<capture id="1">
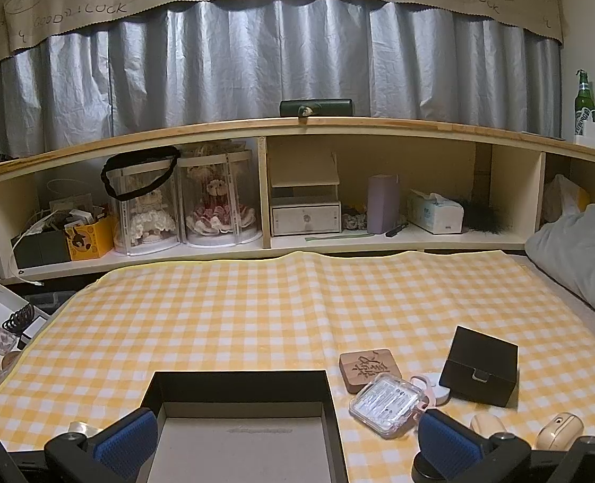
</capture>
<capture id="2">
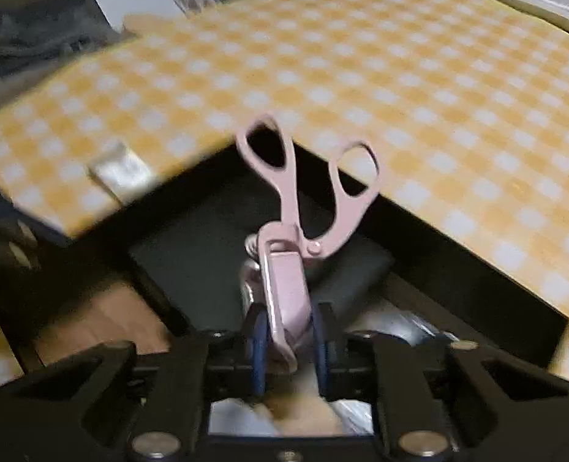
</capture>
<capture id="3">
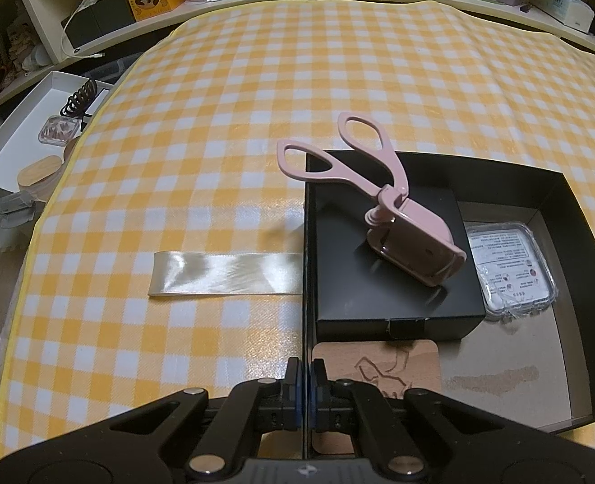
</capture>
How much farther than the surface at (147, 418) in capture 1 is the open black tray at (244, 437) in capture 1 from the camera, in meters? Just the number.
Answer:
0.285
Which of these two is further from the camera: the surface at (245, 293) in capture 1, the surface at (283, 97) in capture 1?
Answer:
surface at (283, 97) in capture 1
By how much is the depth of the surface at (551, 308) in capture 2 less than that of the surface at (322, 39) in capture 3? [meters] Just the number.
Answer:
0.226
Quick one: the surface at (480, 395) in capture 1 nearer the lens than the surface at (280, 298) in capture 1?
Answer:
yes
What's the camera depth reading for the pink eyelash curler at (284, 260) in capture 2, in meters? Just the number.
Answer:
0.147
